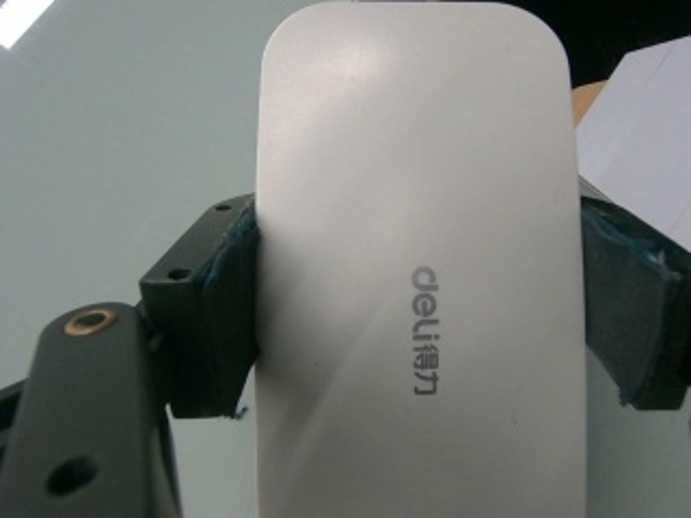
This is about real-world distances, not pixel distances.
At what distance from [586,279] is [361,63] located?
0.07m

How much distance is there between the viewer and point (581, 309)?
92 mm

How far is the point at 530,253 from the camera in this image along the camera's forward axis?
0.308 ft

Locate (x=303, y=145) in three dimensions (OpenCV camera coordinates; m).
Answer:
(-0.009, -0.024, 0.100)

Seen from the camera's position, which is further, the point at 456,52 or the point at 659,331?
the point at 456,52

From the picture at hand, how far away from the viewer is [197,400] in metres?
0.08

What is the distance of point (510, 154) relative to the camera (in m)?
0.10

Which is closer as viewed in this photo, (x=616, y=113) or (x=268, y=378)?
(x=268, y=378)

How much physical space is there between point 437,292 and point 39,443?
0.220 ft

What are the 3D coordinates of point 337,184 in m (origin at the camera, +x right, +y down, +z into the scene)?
(-0.001, -0.016, 0.098)

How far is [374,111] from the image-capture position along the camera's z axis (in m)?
0.10

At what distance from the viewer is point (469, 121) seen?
97mm

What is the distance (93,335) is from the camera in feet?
0.24

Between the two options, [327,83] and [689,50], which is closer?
[327,83]

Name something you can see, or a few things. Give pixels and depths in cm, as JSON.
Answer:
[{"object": "white eraser", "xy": [422, 260], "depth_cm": 9.5}]

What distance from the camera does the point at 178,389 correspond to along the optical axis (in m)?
0.08

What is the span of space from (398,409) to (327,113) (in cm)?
6.3
